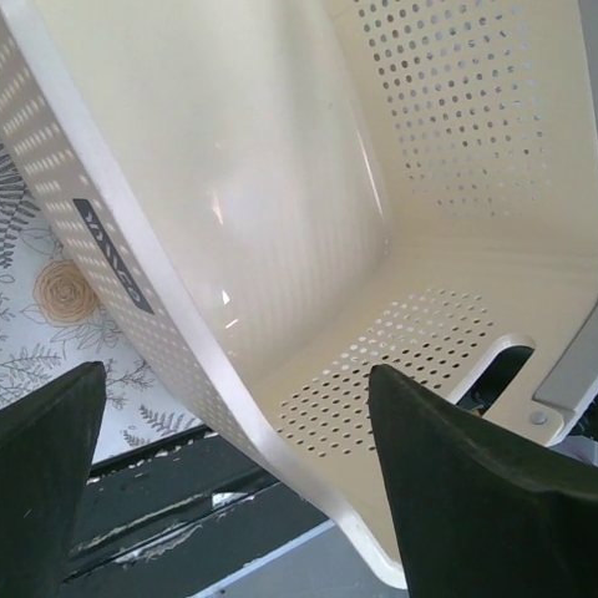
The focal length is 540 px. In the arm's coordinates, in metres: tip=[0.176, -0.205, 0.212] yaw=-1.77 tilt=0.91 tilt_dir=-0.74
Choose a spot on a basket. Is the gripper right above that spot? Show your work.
Basket: pixel (340, 177)
Going straight down, the gripper lands at: (54, 299)
Error right in the image ≈ 0.225 m
Error up in the image ≈ 0.083 m
Image right, in the arm's axes = (cos(yaw), sin(yaw)) = (cos(-1.77), sin(-1.77)) = (-0.198, -0.980)
Image up, in the arm's axes = (-sin(yaw), cos(yaw)) = (0.980, -0.198)
Move = error right × image right + error up × image up = 0.225 × (-0.198, -0.980) + 0.083 × (0.980, -0.198) = (0.037, -0.237) m
New position = tip + move = (0.176, -0.205) + (0.037, -0.237) = (0.213, -0.442) m
Length of the move = √(0.037² + (-0.237)²) = 0.240 m
Lined up (within 0.02 m)? 0.240 ≥ 0.02, so no
